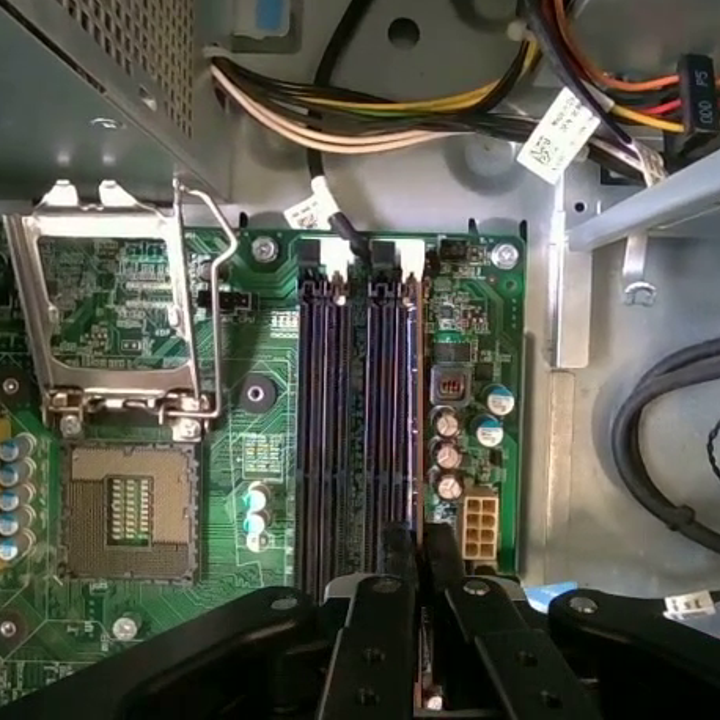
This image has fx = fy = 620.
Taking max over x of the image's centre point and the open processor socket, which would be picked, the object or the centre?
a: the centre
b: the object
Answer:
a: the centre
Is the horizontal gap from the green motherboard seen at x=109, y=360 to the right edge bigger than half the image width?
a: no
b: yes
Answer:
b: yes
